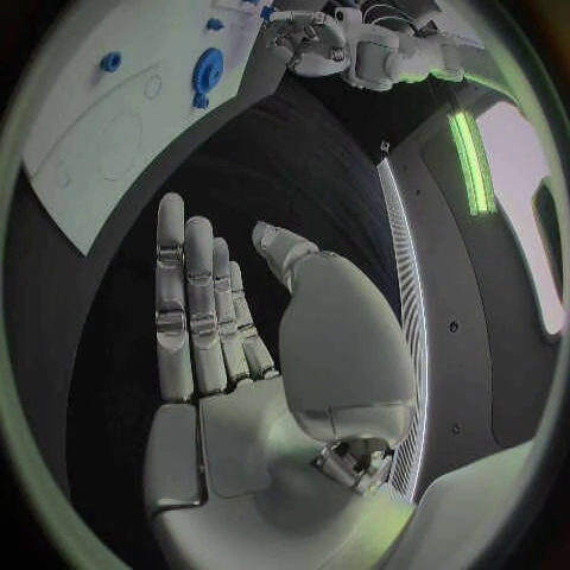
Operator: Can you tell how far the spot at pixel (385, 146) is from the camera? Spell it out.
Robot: seven feet
